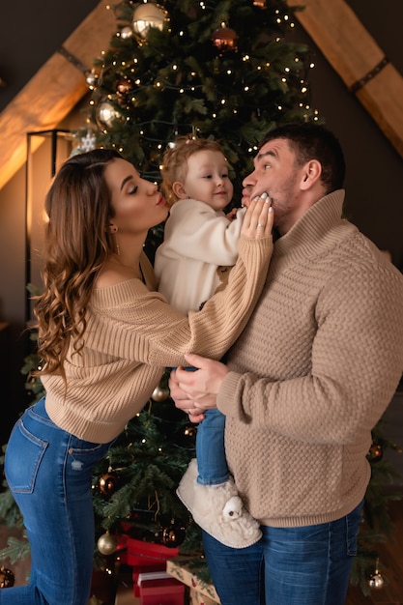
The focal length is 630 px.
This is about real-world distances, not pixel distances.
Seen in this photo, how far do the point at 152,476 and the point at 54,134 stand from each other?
2.01 meters

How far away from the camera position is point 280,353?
1374 millimetres

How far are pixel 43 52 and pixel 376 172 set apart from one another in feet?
7.19

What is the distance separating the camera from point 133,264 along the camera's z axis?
5.66 ft

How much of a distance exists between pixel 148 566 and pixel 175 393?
1.35 metres

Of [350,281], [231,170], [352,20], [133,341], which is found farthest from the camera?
[352,20]

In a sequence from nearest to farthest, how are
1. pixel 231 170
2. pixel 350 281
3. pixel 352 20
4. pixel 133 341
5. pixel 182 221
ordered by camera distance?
pixel 350 281 < pixel 133 341 < pixel 182 221 < pixel 231 170 < pixel 352 20

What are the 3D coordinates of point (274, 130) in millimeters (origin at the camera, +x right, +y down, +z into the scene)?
(181, -423, 1545)

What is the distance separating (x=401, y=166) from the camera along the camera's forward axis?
158 inches

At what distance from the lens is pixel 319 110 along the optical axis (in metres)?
3.97

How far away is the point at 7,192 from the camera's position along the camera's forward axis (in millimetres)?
3893

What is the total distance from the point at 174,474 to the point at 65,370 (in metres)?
0.91

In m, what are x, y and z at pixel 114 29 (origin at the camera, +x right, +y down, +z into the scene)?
(-0.48, -1.49, 3.42)

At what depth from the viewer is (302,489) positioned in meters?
1.37

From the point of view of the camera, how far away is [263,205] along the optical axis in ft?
4.82

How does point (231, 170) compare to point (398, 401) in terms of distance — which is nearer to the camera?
point (231, 170)

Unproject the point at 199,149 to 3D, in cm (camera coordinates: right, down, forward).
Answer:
(-1, -47, 194)

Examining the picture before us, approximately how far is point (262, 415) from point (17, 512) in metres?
1.66

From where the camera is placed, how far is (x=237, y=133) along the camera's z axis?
238cm

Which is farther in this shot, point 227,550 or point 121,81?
point 121,81

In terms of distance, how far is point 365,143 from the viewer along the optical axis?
158 inches

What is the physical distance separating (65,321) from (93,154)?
0.45 metres

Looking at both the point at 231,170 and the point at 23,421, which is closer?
the point at 23,421
